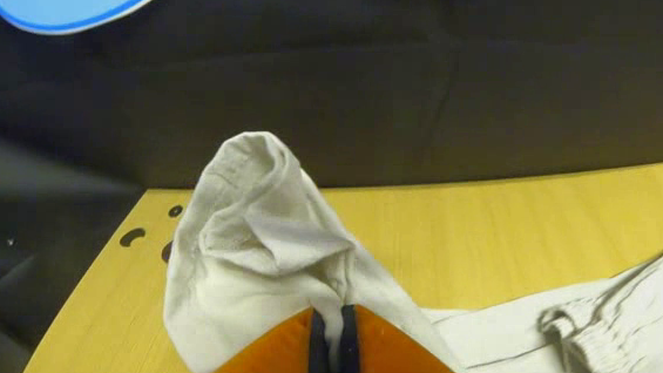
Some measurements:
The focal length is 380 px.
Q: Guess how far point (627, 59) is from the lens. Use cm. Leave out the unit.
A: 27.0
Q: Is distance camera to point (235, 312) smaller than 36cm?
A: yes
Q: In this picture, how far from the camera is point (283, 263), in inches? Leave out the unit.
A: 6.1
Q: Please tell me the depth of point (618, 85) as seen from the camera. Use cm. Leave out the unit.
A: 29.8
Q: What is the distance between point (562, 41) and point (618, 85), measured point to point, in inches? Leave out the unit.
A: 4.2
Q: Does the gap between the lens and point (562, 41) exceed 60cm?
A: no
